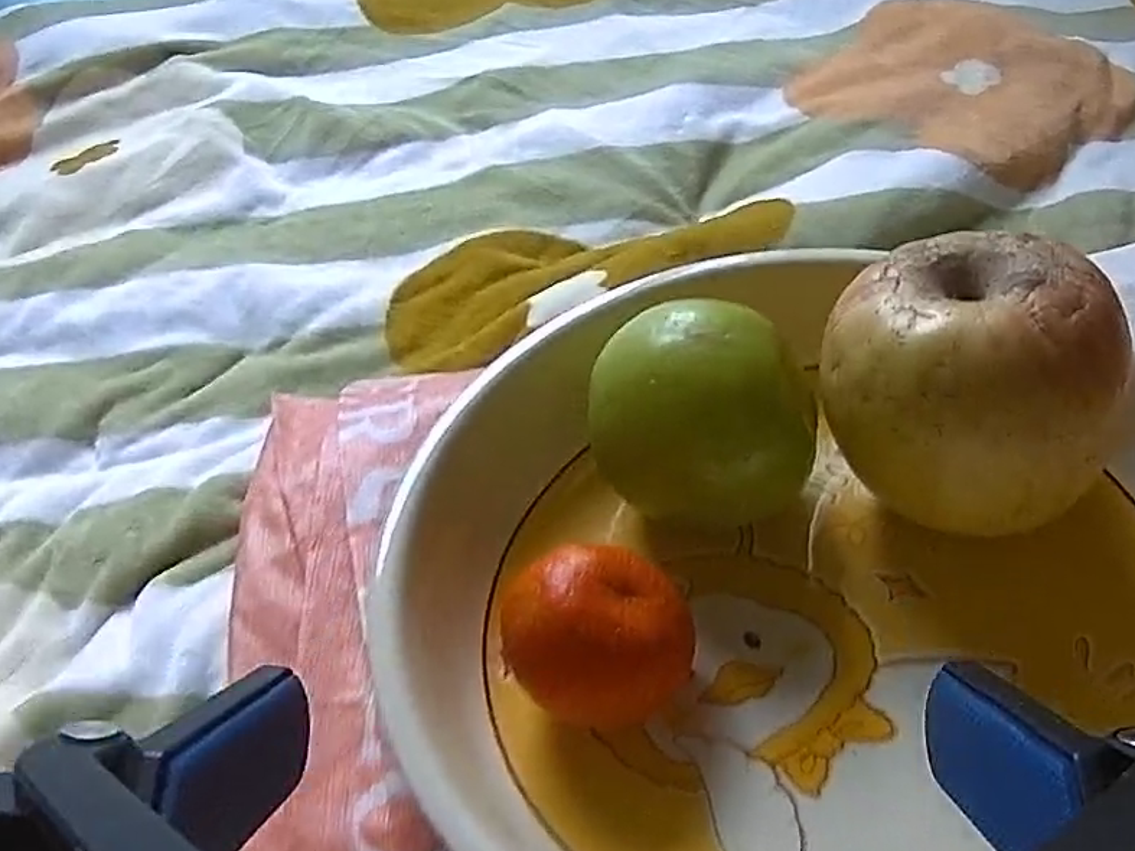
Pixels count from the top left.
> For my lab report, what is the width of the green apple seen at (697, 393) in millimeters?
49 millimetres.
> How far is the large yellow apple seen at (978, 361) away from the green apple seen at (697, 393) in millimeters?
59 millimetres.
